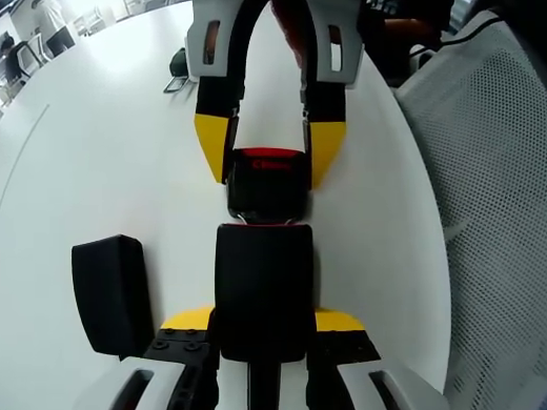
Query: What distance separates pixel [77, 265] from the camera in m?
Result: Approximately 0.100 metres
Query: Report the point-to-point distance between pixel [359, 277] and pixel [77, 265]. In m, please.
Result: Approximately 0.190 metres
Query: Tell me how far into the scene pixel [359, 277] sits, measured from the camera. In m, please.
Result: Approximately 0.137 metres
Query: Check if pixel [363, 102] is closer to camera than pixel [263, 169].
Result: Nope
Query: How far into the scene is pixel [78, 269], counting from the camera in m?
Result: Approximately 0.099 metres
